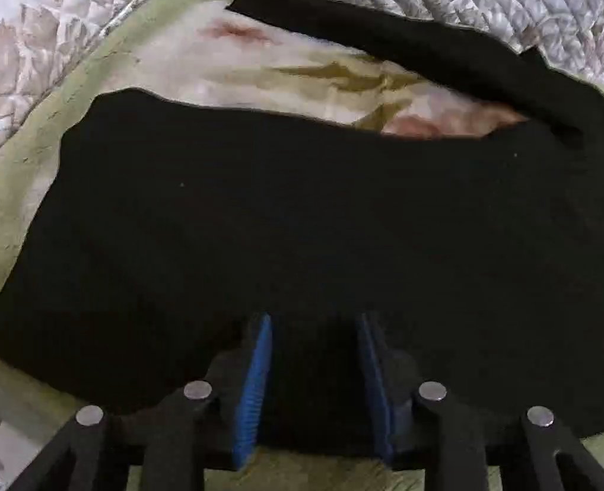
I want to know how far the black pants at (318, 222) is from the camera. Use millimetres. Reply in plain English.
148 mm, roughly.
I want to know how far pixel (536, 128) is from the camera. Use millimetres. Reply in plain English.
216 mm, roughly.
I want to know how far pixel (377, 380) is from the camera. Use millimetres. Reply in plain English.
87 mm, roughly.
